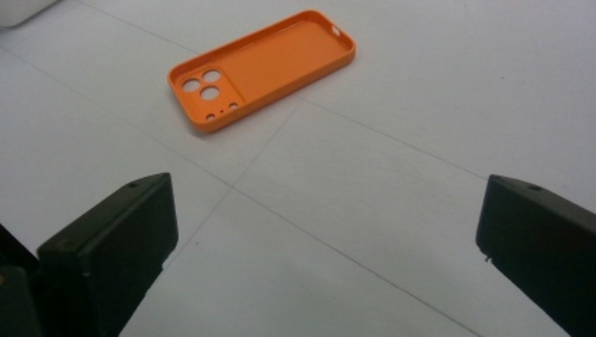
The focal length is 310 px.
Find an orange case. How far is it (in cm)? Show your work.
Location: (241, 76)
Endpoints: (181, 105), (336, 28)
Size in the image = √((336 − 181)² + (105 − 28)²) = 173 px
Physical size ≈ 15.6 cm
Distance = focal length × physical size ÷ size in the image = 310 × 15.6 ÷ 173 = 28.0 cm
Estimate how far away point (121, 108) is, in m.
0.261
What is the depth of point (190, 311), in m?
0.177
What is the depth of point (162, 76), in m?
0.277
